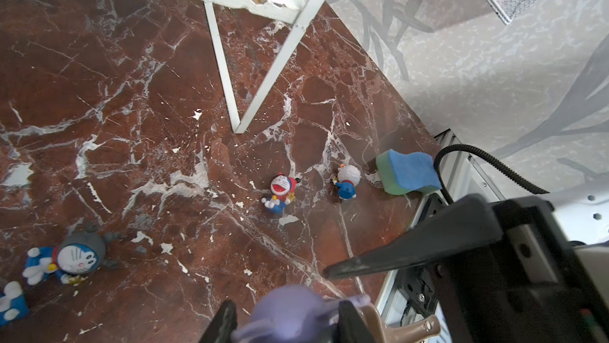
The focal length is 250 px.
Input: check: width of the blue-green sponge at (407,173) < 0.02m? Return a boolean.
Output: False
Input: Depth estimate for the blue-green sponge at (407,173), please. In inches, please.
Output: 16in
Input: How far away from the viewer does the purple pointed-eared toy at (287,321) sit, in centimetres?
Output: 8cm
